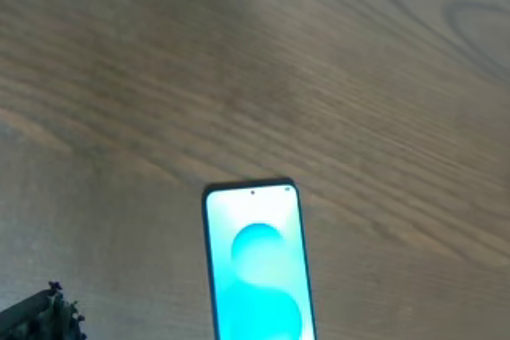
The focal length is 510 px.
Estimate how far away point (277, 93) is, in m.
0.418
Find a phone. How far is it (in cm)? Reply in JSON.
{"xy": [257, 262], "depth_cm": 37.3}
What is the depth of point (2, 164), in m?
0.318
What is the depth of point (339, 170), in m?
0.430
